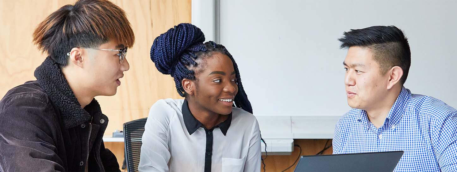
Need depth of the shirt collar seen at (393, 110) from the camera. Report lengths in metres. Its depth is about 1.7 metres.
Can you tell how far the black sherpa collar seen at (63, 94) is from the camera (metres)? Around 1.5 metres.
If I'm looking through this camera, how far away is the spot at (437, 123) (metres)? 1.6 metres or so.
Give me the depth of the eyeglasses. Report lengths in metres. Somewhere near 1.6 metres.
What's the depth of the spot at (72, 92) in this frame (metres)? Roughly 1.5 metres from the viewpoint.
Measure how far the shirt collar seen at (393, 110) and the eyeglasses seen at (119, 54) are from each other. Report lengths in metres. Roughly 0.7 metres.
Quick sanity check: the spot at (411, 133) more than 0.91 metres out from the camera? Return a boolean. True
